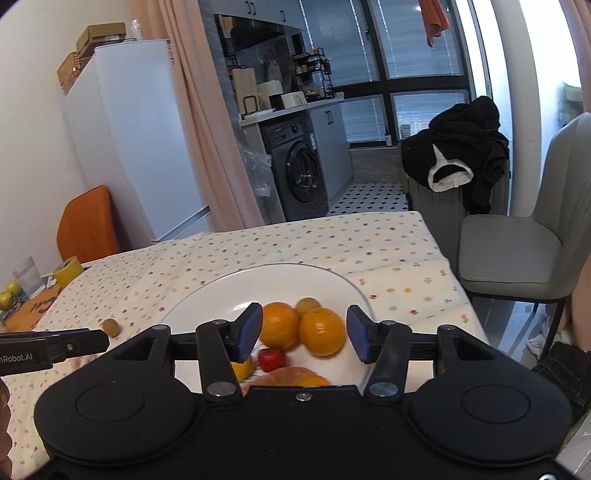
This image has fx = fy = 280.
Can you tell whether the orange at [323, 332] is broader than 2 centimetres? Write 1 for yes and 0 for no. 1
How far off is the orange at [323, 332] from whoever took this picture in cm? 20.3 centimetres
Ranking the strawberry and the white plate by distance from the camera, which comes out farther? the white plate
